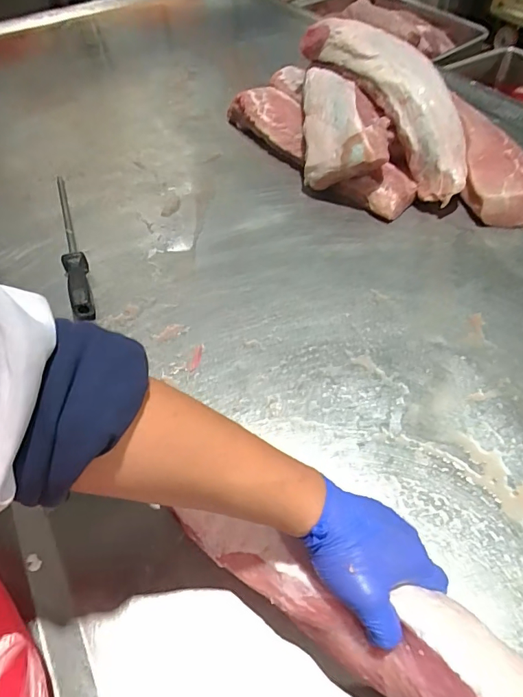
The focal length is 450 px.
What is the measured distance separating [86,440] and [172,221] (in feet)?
2.04

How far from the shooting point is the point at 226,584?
429 mm

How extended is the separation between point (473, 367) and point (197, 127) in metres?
0.80

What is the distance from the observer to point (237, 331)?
2.088ft

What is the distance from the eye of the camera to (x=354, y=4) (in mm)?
2036

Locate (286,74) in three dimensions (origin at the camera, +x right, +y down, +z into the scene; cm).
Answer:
(5.8, -63.1, 104.1)

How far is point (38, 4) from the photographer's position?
163.9 centimetres

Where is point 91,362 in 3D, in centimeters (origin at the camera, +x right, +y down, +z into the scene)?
(-10.1, 0.8, 26.8)

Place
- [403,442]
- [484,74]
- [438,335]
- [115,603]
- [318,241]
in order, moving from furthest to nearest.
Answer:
[484,74] → [318,241] → [438,335] → [403,442] → [115,603]

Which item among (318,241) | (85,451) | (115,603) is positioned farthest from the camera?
(318,241)

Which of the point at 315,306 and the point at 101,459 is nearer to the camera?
the point at 101,459

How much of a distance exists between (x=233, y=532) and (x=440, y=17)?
2.38 m

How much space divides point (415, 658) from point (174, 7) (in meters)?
1.93

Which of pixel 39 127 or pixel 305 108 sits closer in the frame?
pixel 305 108

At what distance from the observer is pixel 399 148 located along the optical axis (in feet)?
2.56

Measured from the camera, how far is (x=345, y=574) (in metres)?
0.32

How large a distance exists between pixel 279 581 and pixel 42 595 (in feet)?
0.75

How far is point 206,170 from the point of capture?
90.6cm

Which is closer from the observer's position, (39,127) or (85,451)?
(85,451)

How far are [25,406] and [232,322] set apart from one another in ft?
1.36

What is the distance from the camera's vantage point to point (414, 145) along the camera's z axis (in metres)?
0.77

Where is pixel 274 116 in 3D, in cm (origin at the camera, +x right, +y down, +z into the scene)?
(2.8, -49.4, 96.1)

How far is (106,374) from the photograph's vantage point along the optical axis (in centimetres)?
26.9
